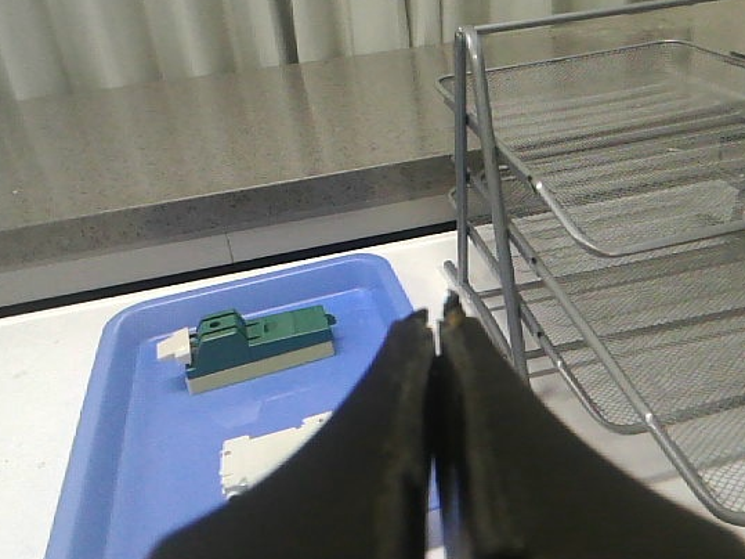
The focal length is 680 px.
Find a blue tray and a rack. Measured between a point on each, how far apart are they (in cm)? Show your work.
Blue tray: at (143, 478), depth ≈ 47.2 cm
Rack: at (651, 133), depth ≈ 56.1 cm
Gap in the image plane ≈ 45.4 cm
Depth gap = 56.1 - 47.2 = 8.9 cm
Total distance = sqrt(gap in the image plane^2 + depth gap^2) = sqrt(45.4^2 + 8.9^2) = 46.3 cm
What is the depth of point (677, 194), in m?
0.47
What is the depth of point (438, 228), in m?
0.78
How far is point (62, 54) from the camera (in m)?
1.24
